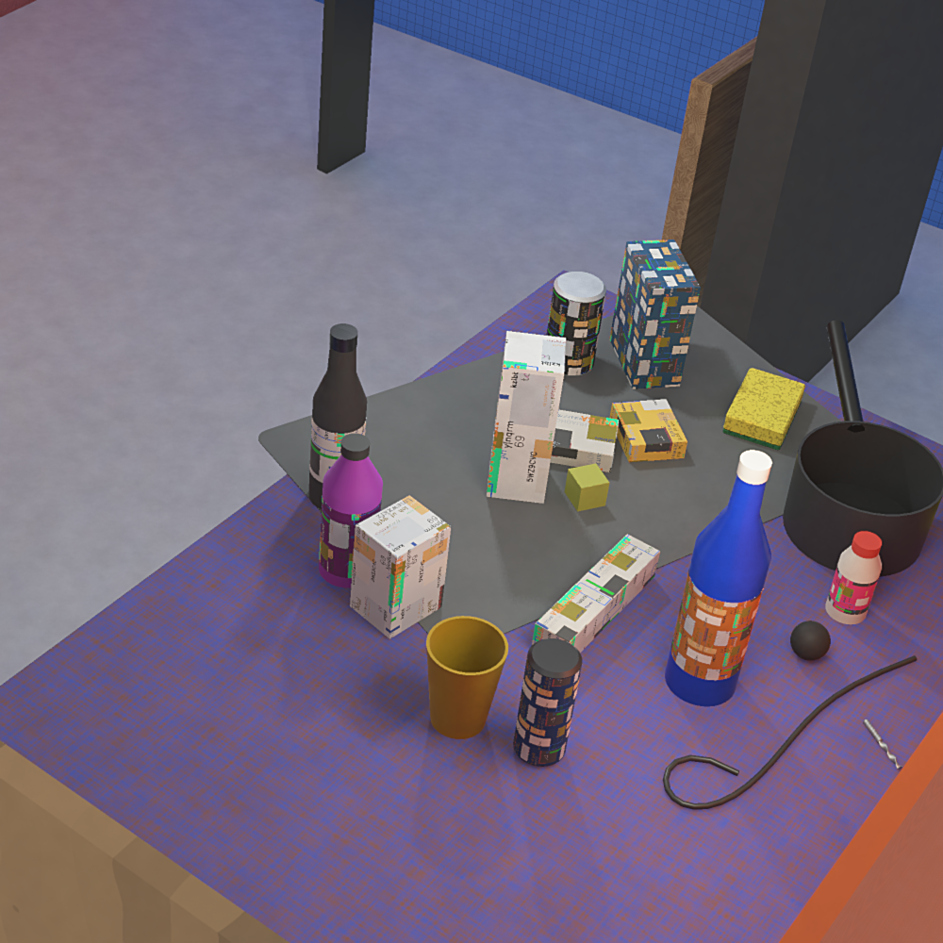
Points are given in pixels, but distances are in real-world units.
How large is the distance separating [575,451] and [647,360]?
0.193 metres

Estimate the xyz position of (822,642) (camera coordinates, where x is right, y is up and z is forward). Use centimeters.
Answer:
(37.3, -18.2, 187.2)

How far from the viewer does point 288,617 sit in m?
1.876

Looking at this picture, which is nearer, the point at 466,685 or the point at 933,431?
the point at 466,685

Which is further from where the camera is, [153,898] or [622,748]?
[622,748]

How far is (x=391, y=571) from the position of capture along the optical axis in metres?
1.806

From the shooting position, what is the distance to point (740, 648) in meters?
1.790

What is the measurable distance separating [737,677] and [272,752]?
1.595 ft

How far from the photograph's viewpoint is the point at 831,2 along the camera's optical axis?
116.83 inches

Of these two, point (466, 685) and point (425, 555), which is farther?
point (425, 555)

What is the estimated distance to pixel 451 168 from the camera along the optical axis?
14.627ft

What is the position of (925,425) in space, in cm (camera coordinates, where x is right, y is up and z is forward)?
(98.0, 9.9, 380.4)

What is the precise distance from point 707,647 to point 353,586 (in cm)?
38.0

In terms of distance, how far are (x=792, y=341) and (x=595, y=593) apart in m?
1.880

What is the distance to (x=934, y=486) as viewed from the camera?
2.038m

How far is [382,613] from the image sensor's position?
185.2cm

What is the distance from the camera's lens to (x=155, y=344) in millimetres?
3771
